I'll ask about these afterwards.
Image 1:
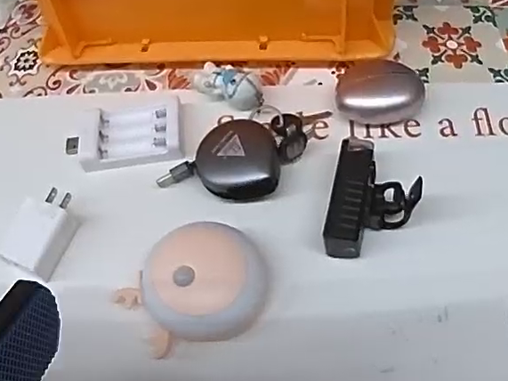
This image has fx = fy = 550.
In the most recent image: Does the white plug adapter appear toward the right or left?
left
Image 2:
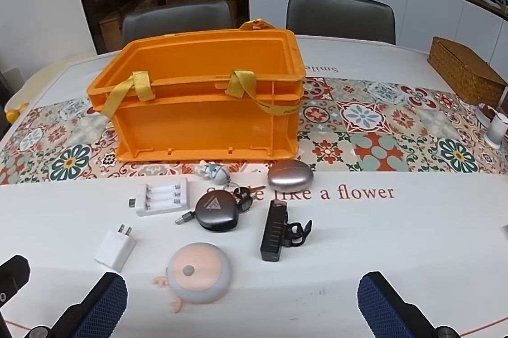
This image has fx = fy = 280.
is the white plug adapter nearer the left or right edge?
left
